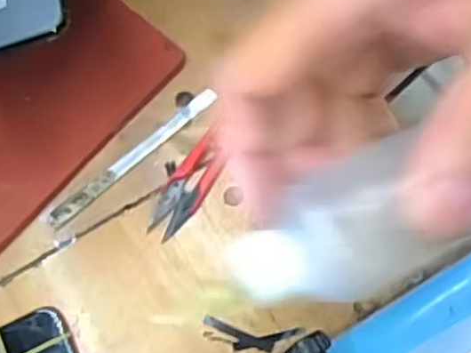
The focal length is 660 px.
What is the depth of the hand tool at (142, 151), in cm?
41.1
